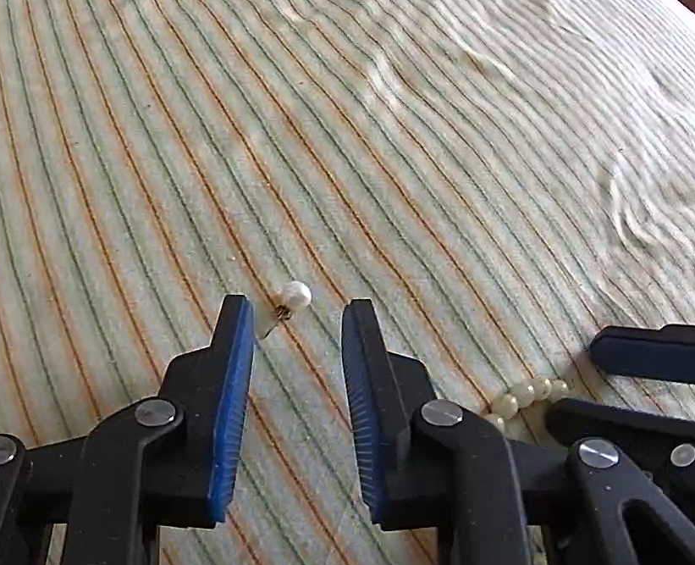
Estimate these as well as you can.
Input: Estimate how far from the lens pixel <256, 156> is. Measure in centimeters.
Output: 16.8 centimeters
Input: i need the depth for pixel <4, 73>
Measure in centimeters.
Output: 16.2 centimeters
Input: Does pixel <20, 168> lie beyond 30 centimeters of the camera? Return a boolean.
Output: False
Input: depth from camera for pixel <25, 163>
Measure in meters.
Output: 0.148 meters
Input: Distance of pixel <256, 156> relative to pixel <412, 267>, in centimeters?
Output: 6.3 centimeters
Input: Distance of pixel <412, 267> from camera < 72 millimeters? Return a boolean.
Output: False
